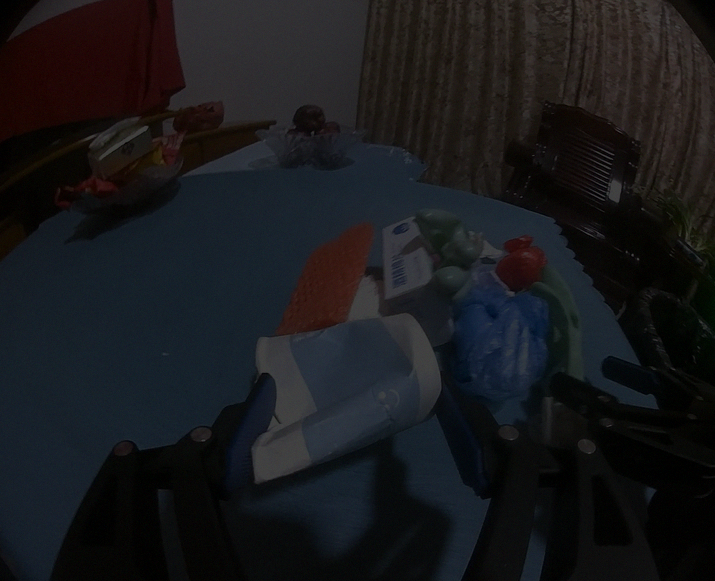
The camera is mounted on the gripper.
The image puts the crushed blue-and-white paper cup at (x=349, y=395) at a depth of 10.2 cm.
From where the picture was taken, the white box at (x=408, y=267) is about 19.3 cm away.
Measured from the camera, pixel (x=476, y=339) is 17.1 cm away.
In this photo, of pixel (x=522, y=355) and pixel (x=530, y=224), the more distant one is pixel (x=530, y=224).
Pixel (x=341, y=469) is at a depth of 13.0 cm.
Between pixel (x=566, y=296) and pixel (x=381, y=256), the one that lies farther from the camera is pixel (x=381, y=256).
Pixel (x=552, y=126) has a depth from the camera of 124.7 cm.
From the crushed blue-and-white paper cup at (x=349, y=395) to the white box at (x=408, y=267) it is 11.2 cm.
